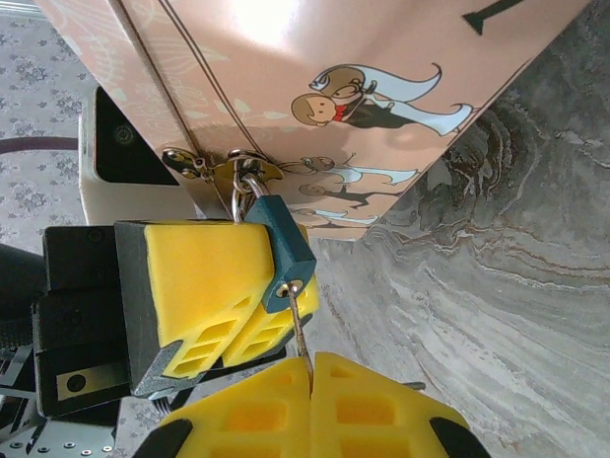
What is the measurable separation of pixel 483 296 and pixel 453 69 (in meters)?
0.127

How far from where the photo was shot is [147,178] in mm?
154

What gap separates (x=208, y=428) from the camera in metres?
0.061

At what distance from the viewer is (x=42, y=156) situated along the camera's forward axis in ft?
2.230

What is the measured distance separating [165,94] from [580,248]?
134 mm

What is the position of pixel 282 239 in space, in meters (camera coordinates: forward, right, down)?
(0.099, -0.006, 0.003)

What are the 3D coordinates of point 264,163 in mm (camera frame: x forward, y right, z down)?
(112, -12, -19)

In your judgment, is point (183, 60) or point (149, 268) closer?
point (183, 60)

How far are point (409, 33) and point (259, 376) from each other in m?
0.071

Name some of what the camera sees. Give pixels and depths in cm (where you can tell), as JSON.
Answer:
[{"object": "key", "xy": [300, 328]}, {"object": "pink picture tin", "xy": [334, 82], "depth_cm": 7.8}, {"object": "marbled grey tabletop", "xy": [503, 289], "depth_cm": 16.0}, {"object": "small blue-teal padlock", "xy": [280, 252], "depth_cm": 9.9}]

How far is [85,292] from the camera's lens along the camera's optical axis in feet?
0.448

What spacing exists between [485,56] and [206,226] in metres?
0.074

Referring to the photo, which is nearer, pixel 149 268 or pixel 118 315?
pixel 149 268

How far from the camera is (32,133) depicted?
0.677 metres

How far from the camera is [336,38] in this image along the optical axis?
67mm

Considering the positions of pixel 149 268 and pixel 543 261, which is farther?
pixel 543 261

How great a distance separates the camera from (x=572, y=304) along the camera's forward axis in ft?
0.423

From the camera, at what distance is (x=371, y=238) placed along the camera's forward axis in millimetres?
285
